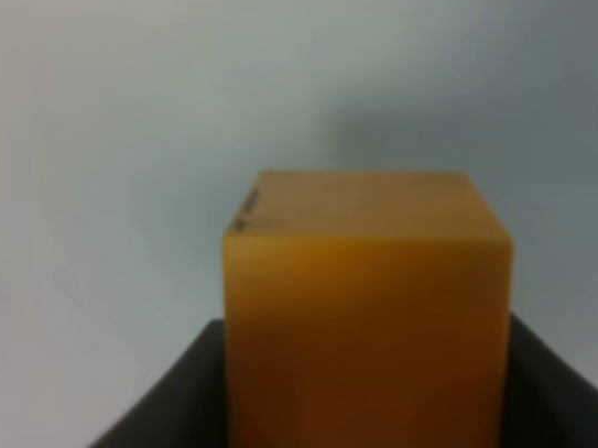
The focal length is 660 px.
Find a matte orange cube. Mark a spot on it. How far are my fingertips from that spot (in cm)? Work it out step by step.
Where the fingertips would meet: at (351, 358), depth ~ 12.0 cm
Matte orange cube: at (368, 280), depth ~ 9.6 cm
Forward = object depth - fingertip depth = 9.6 - 12.0 = -2.4 cm
Right of the fingertips ~ 0.2 cm
Down from the fingertips ~ -1.7 cm
Distance = sqrt(forward**2 + right**2 + down**2) = sqrt((-2.4)**2 + 0.2**2 + (-1.7)**2) = 2.9 cm
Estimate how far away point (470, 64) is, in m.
0.16
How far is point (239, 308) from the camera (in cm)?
9.8
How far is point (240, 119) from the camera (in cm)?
16.9
